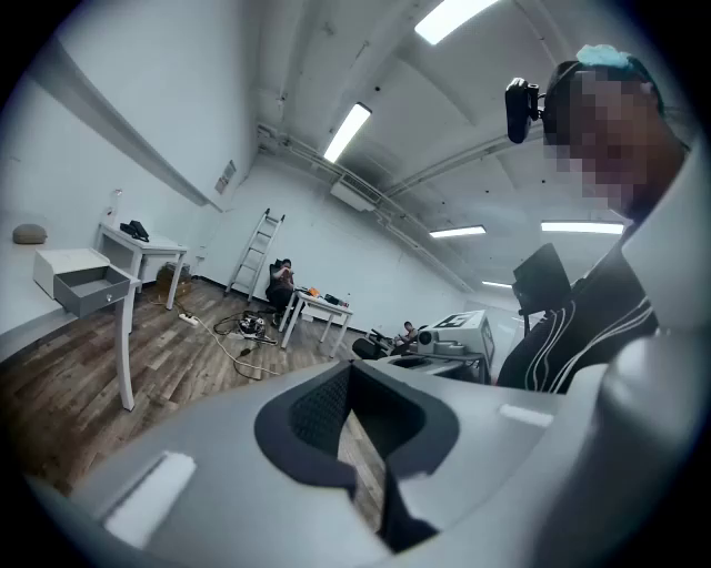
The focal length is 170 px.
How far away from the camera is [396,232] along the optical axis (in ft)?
12.432

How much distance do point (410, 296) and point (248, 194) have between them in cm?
457.4

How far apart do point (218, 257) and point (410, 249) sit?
4.444m

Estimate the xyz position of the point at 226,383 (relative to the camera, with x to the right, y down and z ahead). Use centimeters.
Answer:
(-102.8, 81.2, 103.8)

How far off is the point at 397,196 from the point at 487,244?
2456 mm

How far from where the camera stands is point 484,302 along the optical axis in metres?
4.652

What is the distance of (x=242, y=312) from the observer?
7.902 ft

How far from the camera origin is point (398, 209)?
11.314ft

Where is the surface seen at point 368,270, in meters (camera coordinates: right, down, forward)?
(0.340, -0.303, 3.946)

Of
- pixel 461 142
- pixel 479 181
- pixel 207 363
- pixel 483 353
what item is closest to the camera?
pixel 483 353

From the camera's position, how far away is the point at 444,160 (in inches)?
74.87

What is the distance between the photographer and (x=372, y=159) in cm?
244.2

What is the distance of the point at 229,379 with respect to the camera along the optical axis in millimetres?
1090

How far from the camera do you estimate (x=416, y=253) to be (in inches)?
173.43

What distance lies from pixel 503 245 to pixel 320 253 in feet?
13.711

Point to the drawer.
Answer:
(92, 287)

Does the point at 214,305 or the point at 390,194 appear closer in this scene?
the point at 214,305

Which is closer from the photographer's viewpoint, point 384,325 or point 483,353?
point 483,353
